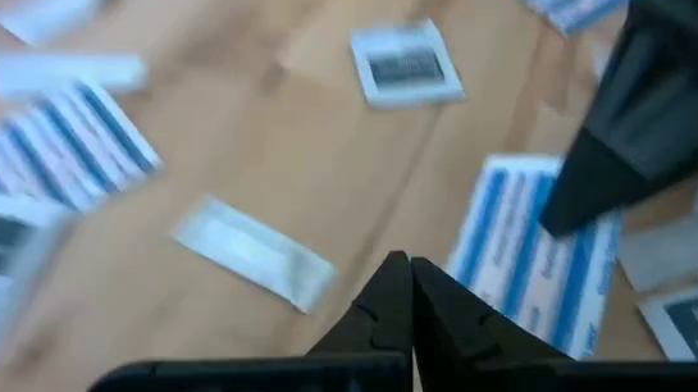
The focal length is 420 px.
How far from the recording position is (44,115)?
0.189 m

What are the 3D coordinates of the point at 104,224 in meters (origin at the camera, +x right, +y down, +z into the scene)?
(-0.093, 0.011, 0.164)

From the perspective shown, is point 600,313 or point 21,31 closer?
point 600,313

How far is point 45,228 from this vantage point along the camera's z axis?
0.162m

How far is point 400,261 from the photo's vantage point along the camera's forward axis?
103mm

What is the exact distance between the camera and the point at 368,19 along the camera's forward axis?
0.235 metres

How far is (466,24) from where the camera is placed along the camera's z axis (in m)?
0.239

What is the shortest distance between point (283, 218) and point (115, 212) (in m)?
0.065

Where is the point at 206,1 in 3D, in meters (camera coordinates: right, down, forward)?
(-0.078, -0.107, 0.235)

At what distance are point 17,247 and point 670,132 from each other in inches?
8.85

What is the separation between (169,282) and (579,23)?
0.867 feet

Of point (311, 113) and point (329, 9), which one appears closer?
point (311, 113)

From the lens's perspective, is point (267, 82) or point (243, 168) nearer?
point (243, 168)

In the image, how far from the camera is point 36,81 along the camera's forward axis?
19.9 centimetres

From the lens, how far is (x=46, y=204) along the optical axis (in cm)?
16.7

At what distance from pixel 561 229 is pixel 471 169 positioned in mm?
54

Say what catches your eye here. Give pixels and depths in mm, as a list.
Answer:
- plain white packet (251, 251): 161 mm

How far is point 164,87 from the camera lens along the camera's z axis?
0.661 feet
